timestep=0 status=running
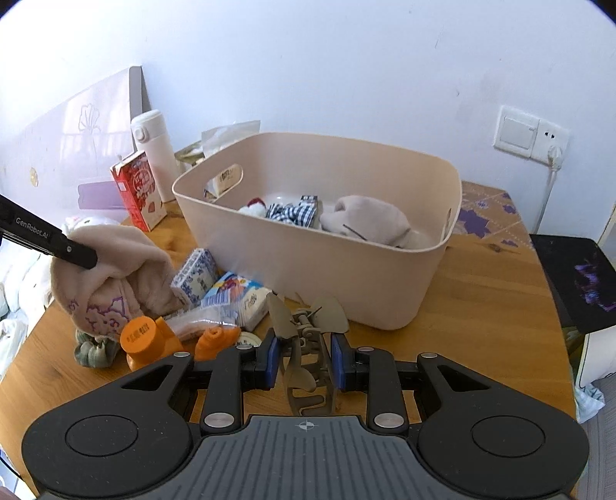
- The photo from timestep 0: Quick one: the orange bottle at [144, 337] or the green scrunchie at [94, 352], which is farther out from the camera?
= green scrunchie
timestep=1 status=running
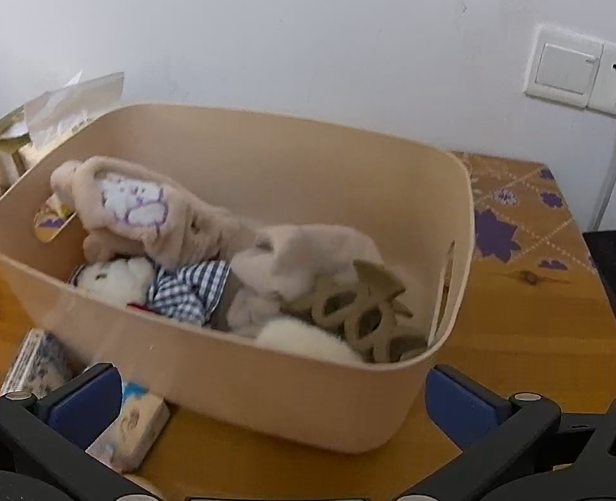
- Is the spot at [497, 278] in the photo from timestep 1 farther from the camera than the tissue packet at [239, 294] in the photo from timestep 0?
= yes
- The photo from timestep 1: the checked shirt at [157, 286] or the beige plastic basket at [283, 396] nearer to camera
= beige plastic basket
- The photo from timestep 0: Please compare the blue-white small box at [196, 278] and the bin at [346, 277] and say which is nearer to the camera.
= bin
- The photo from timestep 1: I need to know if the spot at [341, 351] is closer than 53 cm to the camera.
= yes
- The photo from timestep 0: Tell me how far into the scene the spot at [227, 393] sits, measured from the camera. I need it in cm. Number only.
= 6.8
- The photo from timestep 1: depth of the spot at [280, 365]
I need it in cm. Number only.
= 19.7
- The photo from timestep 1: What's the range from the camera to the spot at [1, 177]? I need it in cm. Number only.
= 44.1
